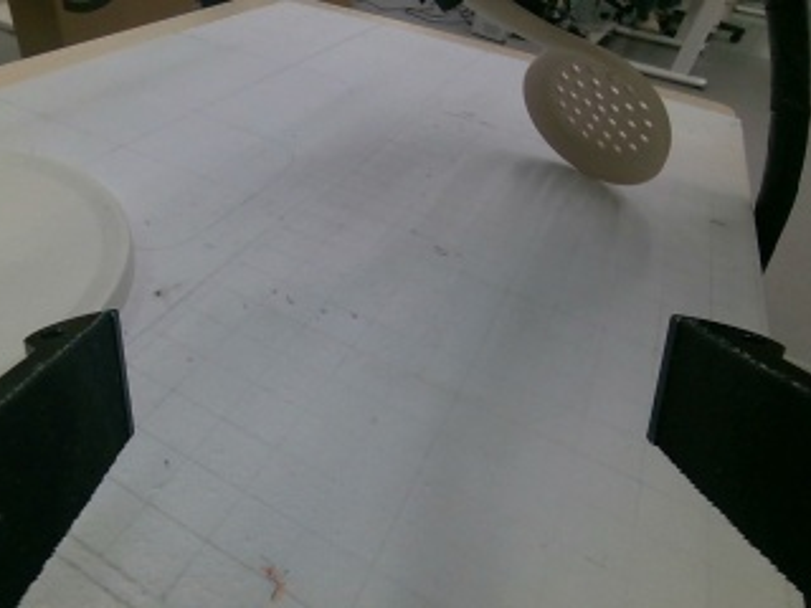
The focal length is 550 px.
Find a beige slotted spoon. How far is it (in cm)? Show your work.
Location: (596, 110)
Endpoints: (533, 117), (601, 49)
Size in pixels = sqrt((601 - 533)**2 + (117 - 49)**2) = 96 px
Actual size ~ 6.0 cm
Depth = focal length * actual size / size in pixels = 550 * 6.0 / 96 = 34.4 cm
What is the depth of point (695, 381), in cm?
8.5
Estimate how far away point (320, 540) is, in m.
0.166
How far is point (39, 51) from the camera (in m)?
1.712
